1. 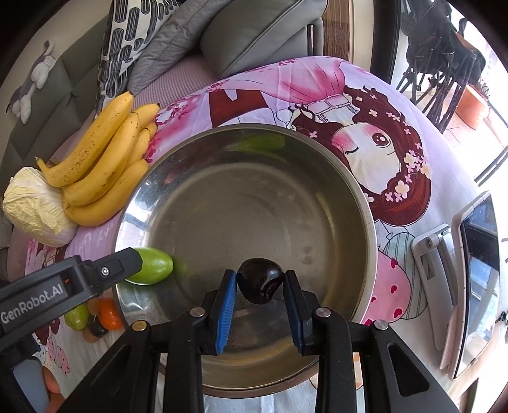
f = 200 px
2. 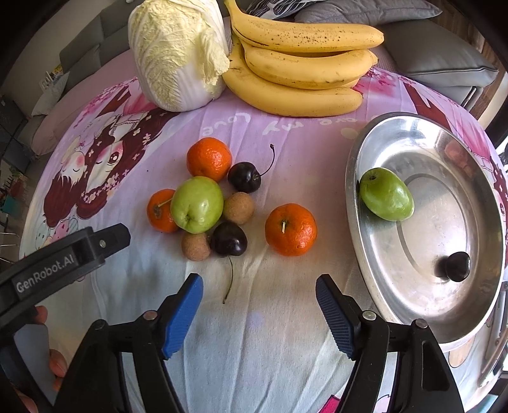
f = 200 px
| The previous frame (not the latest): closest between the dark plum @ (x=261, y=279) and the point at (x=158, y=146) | dark plum @ (x=261, y=279) |
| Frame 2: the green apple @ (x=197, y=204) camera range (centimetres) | 11.7 |
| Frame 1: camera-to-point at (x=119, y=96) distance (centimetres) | 15.4 |
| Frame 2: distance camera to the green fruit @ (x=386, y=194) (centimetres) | 11.4 |
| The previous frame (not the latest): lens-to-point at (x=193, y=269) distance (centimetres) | 16.5 |
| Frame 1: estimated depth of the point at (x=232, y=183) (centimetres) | 18.5 |
